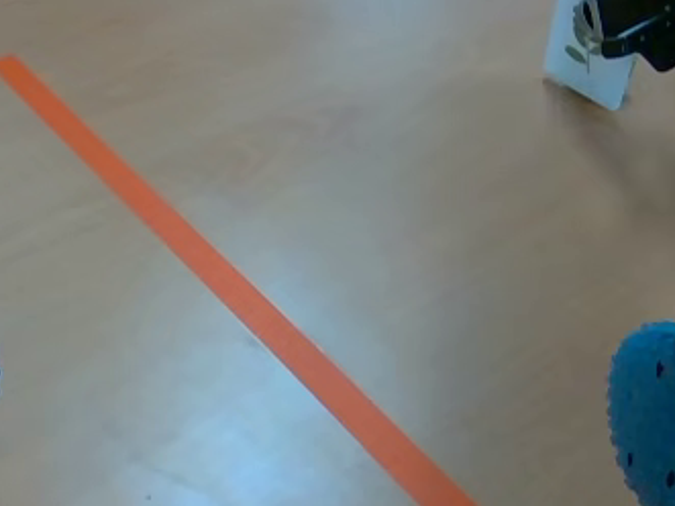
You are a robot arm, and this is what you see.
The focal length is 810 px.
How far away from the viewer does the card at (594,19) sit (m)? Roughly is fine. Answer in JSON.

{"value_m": 0.53}

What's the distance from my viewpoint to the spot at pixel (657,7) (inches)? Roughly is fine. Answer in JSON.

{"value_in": 19}

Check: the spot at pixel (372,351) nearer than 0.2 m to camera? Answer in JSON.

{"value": false}

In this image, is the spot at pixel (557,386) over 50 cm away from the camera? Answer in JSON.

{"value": false}

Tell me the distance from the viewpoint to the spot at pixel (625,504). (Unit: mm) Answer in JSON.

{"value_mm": 348}

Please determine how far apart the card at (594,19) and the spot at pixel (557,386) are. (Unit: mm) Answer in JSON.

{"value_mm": 255}

